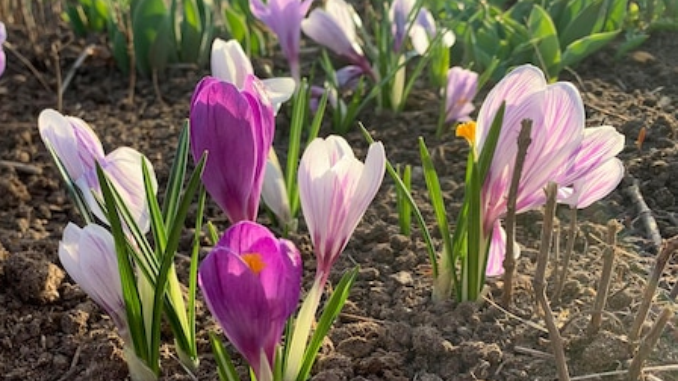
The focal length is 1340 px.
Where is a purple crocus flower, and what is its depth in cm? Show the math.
Location: (251, 289)
Endpoints: (247, 221), (259, 375)
Size in the image = sqrt((259 - 247)**2 + (375 - 221)**2) = 154 px
Physical size ~ 5.1 cm
Depth = focal length * physical size / size in the image = 1340 * 5.1 / 154 = 44.4 cm
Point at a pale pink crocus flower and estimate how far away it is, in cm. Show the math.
Location: (332, 219)
Endpoints: (289, 380), (344, 138)
Size in the image = sqrt((344 - 289)**2 + (380 - 138)**2) = 248 px
Physical size ~ 9.2 cm
Depth = focal length * physical size / size in the image = 1340 * 9.2 / 248 = 49.7 cm
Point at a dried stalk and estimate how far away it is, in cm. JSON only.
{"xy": [545, 303], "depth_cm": 49.2}
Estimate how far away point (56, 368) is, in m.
0.578
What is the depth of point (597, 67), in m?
0.855
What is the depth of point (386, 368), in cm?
54.4
